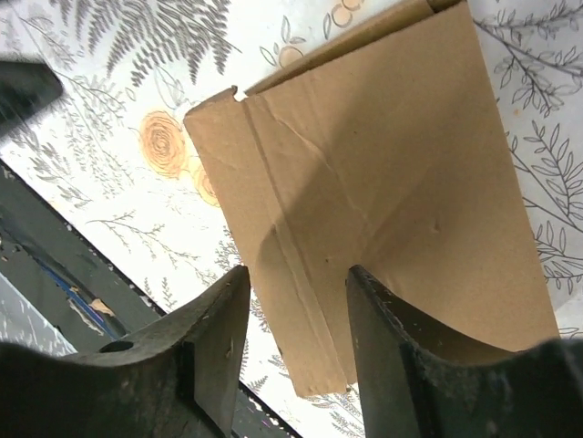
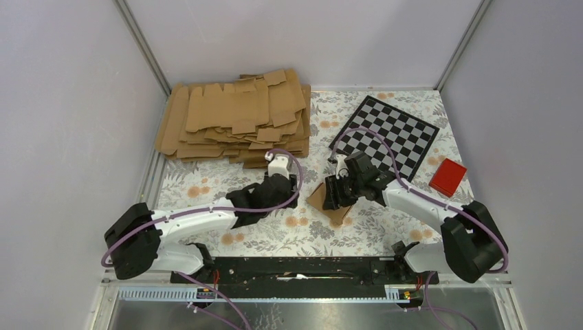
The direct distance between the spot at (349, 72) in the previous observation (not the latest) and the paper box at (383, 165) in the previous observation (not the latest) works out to 33 millimeters.
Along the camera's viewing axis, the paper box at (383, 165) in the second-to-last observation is 136 millimeters out.
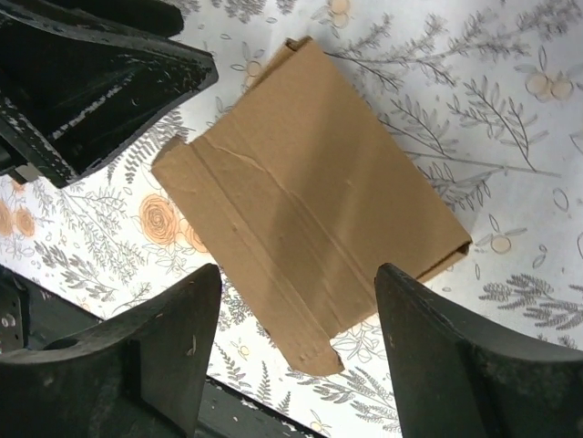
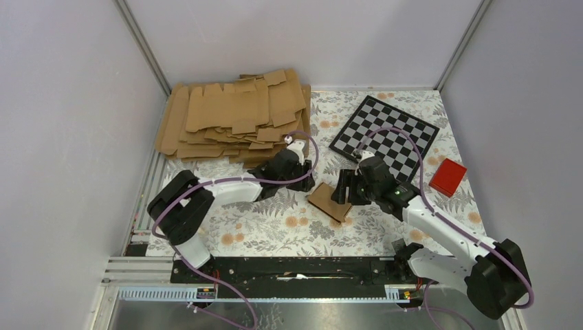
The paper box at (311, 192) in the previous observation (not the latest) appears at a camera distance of 195 millimeters.
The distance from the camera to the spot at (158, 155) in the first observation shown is 241 millimeters.
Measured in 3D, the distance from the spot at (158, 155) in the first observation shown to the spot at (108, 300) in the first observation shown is 144 millimeters.
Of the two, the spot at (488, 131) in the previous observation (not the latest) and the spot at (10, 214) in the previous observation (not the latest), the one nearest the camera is the spot at (488, 131) in the previous observation (not the latest).
